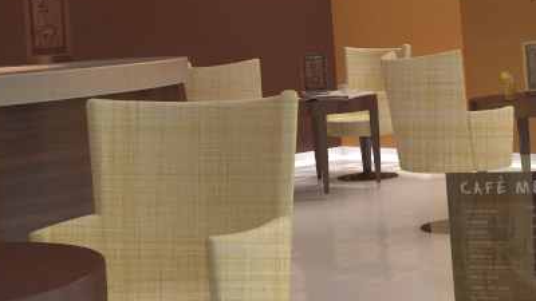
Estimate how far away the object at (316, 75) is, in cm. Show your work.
Opposite edges: (310, 53), (314, 95)
True size ≈ 30.7 cm
Apparent size = √((314 − 310)² + (95 − 53)²) = 42 px
Focal length ≈ 1190 px
Depth = focal length × true size ÷ apparent size = 1190 × 30.7 ÷ 42 = 869.8 cm
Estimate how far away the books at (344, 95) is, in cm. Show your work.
Opposite edges: (302, 97), (376, 93)
True size ≈ 52.3 cm
Apparent size = √((376 − 302)² + (97 − 93)²) = 74 px
Depth = focal length × true size ÷ apparent size = 1190 × 52.3 ÷ 74 = 841.0 cm
